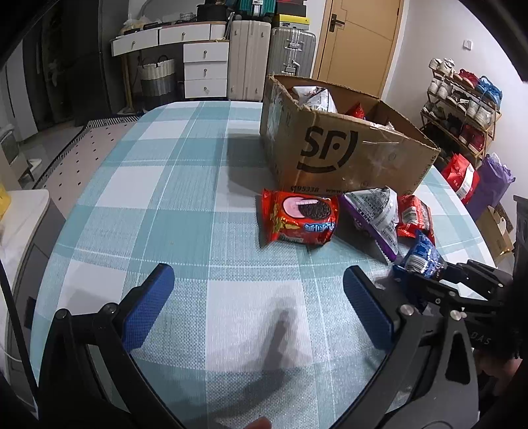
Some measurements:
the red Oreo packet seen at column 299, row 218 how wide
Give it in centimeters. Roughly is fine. 6 centimeters
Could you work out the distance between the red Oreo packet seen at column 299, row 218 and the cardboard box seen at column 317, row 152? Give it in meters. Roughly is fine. 0.07 meters
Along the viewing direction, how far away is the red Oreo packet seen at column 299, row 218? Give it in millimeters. 210 millimeters
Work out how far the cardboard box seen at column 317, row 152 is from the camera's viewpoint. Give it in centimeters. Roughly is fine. 21 centimeters
